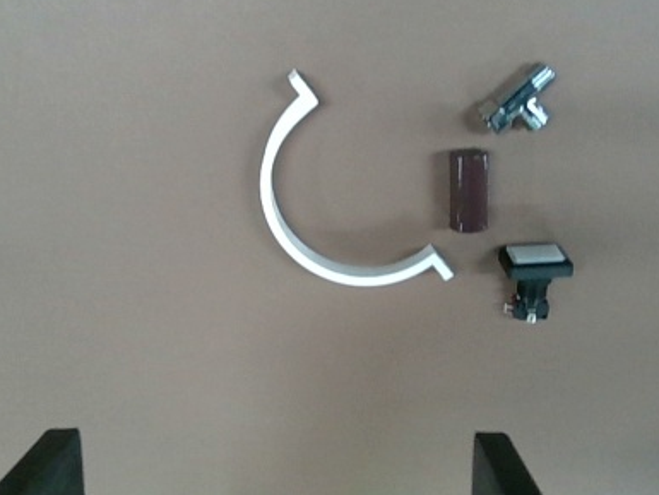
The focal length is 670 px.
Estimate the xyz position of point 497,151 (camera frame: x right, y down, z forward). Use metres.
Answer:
(0.130, -0.075, 0.516)

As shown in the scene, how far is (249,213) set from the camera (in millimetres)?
527

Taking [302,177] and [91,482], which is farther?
[91,482]

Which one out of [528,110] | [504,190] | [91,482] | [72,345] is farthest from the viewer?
[91,482]

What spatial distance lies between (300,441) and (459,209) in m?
0.255

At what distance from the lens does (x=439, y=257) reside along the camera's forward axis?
527 mm

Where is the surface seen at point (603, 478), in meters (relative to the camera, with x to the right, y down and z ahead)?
(0.252, 0.213, 0.622)

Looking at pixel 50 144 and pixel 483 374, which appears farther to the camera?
pixel 483 374

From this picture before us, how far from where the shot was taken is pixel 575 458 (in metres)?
0.614

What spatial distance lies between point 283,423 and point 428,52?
339 millimetres

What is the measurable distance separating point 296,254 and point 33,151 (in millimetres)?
219

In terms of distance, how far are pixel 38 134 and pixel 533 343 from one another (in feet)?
1.437

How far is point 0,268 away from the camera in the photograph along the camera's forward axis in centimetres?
53.8

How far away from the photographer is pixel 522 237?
1.773ft

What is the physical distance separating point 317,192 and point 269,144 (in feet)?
0.188

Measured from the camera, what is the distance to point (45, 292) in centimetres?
54.6

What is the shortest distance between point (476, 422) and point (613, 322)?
0.146 meters

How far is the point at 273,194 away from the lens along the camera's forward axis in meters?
0.518

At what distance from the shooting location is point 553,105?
19.86 inches

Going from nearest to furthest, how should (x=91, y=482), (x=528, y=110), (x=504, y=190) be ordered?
(x=528, y=110) → (x=504, y=190) → (x=91, y=482)

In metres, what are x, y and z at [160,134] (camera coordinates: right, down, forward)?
(-0.130, -0.087, 0.504)

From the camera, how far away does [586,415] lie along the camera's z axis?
23.58 inches

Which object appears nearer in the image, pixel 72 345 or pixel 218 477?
pixel 72 345
